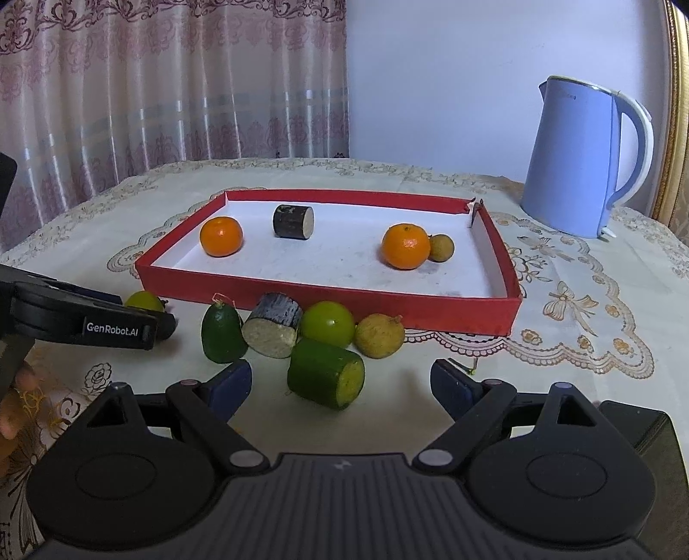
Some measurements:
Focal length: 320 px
### How far away from the viewer does point <235, 296> sit in mm? Roughly is fine. Digits only.
230

### Please identify which of point <283, 106> and point <439, 36> is nearest the camera.
point <439, 36>

### What's the camera's distance to point <83, 233> in mm? Roughly is fine. Digits only.
393

### What depth does the camera see point <243, 37> at in mm? Roughly is fine. Digits only.
794

